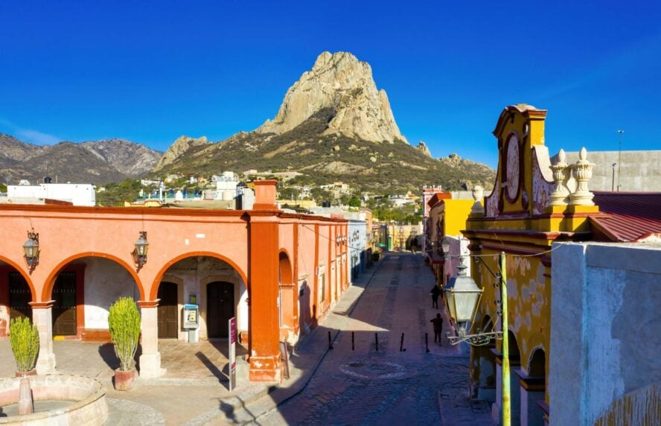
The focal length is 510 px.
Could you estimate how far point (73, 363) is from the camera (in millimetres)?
14805

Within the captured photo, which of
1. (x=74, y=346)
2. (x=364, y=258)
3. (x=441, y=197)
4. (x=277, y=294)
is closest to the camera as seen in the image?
(x=277, y=294)

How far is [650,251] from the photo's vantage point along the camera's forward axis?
446 centimetres

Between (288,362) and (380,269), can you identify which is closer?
(288,362)

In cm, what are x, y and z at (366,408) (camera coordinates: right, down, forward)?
(86, 465, 1226)

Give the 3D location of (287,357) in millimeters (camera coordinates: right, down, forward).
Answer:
(-1203, 4047, 14461)

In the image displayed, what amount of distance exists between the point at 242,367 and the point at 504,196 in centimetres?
793

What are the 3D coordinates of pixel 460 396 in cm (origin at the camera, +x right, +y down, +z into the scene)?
(316, 447, 1253)

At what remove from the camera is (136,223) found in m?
14.0

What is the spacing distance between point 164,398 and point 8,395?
3.23 meters

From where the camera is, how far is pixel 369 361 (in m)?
16.4

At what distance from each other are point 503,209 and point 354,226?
29.6 metres

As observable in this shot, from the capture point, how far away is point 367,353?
17.5m

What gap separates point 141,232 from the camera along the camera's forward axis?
14.0 meters

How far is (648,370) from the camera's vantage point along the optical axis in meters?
4.43

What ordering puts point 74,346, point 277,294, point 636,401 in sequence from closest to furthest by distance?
point 636,401, point 277,294, point 74,346

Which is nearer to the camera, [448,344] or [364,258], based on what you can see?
[448,344]

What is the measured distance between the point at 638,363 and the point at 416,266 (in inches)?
1773

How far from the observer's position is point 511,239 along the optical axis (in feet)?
28.9

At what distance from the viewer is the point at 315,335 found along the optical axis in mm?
20156

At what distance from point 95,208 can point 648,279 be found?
42.7 feet

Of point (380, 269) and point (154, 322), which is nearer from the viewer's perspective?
point (154, 322)

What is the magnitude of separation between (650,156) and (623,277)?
11.1 metres
